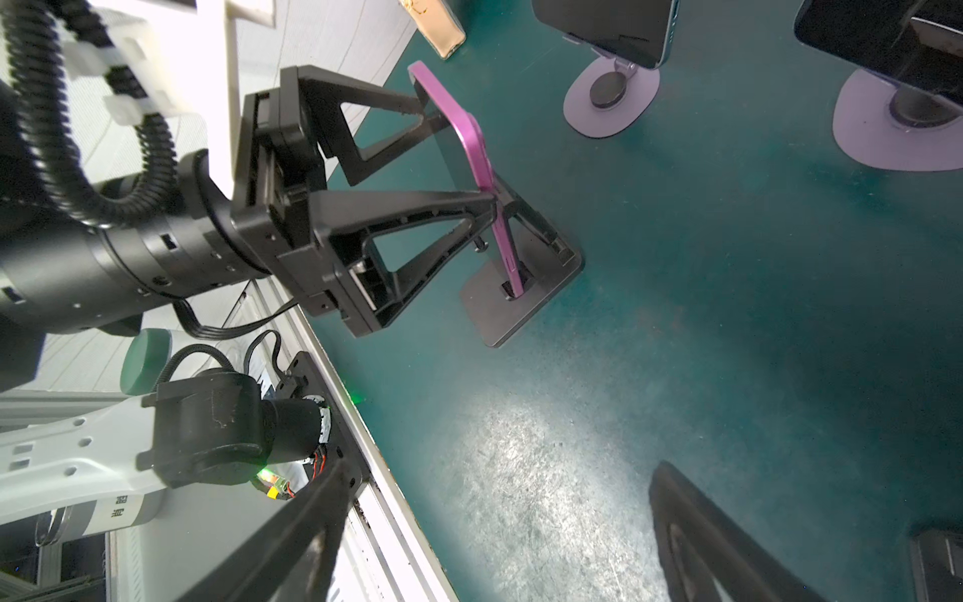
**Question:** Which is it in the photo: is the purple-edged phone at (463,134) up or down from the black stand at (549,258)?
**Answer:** up

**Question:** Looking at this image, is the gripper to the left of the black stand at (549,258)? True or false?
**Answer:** true

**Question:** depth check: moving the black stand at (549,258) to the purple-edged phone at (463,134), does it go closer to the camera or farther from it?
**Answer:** closer

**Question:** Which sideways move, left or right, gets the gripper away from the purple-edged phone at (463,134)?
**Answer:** right

